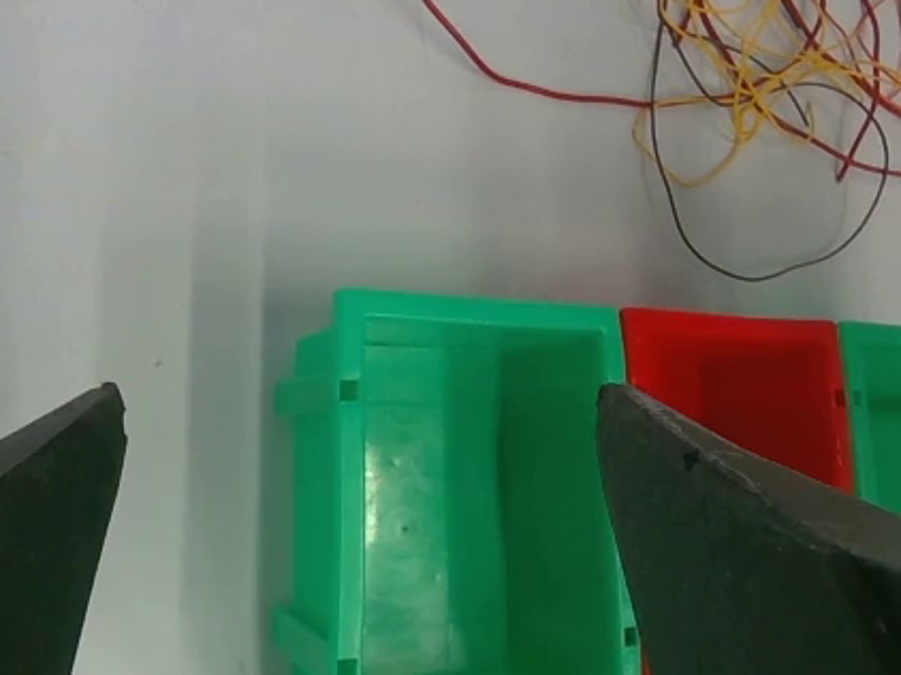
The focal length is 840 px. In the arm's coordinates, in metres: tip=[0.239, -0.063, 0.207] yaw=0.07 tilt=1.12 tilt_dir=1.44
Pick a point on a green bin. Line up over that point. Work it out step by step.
Green bin: at (455, 626)
Where the gripper would land: (177, 434)
Error right in the image ≈ 0.123 m
Error up in the image ≈ -0.083 m
Image right, in the arm's axes = (cos(yaw), sin(yaw)) = (cos(0.07), sin(0.07)) = (0.998, 0.070)
Image up, in the arm's axes = (-sin(yaw), cos(yaw)) = (-0.070, 0.998)
Move = error right * image right + error up * image up = 0.123 * (0.998, 0.070) + (-0.083) * (-0.070, 0.998) = (0.129, -0.074) m
Goal = tip + move = (0.239, -0.063) + (0.129, -0.074) = (0.368, -0.137) m
Distance to move = sqrt(0.129^2 + (-0.074)^2) = 0.149 m
Lined up before moving (within 0.02 m)? 0.149 >= 0.02, so no
